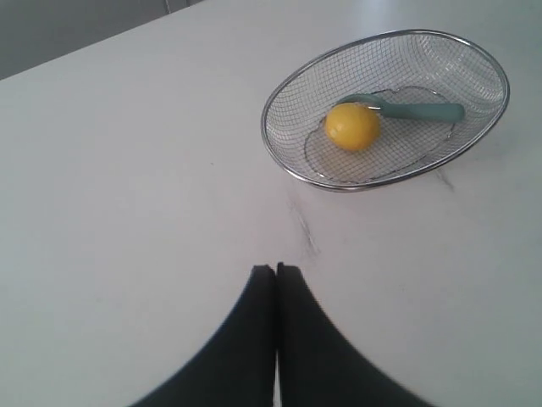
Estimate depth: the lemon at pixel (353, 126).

479 millimeters

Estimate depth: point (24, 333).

433 millimeters

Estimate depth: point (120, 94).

638 millimeters

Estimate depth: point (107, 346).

418 millimeters

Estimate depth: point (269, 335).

84 millimeters

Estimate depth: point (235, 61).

659 millimeters

